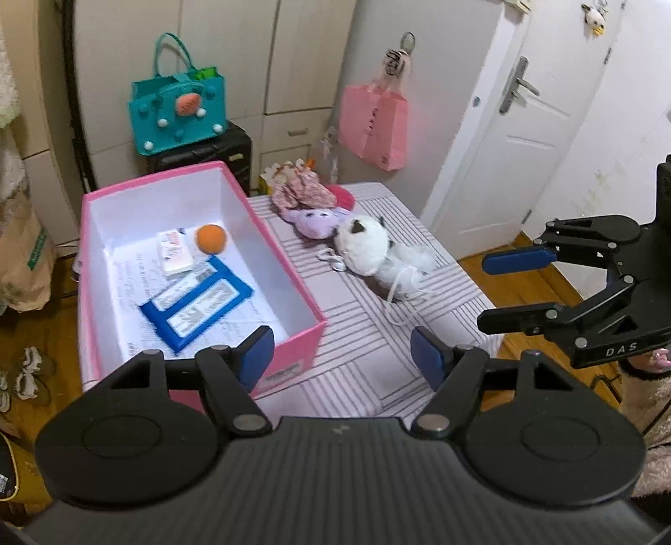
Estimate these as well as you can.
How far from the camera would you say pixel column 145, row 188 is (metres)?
0.34 metres
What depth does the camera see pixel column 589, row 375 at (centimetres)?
114 centimetres
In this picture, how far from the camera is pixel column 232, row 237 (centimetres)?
43 centimetres
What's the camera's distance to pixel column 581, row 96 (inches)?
38 inches
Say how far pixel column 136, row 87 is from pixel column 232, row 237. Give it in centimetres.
67 centimetres
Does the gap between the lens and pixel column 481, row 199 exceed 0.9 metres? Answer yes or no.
yes
